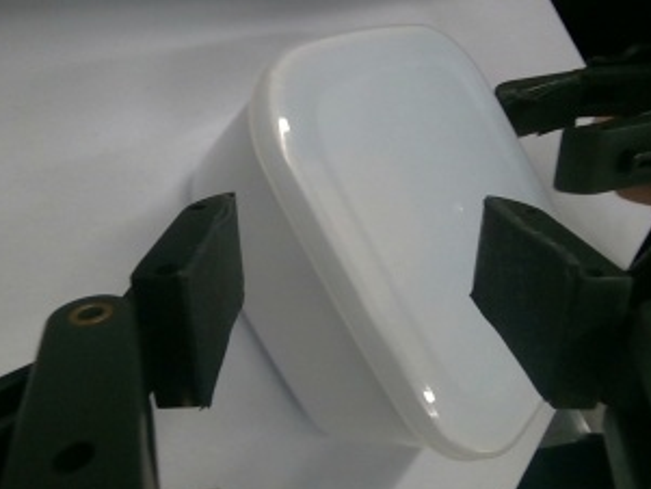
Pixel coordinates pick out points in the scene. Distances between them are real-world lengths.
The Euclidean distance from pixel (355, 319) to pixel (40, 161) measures 10.1 centimetres.
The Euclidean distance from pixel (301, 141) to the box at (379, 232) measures 3.2 centimetres.
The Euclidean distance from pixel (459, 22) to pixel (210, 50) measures 22.2 centimetres.
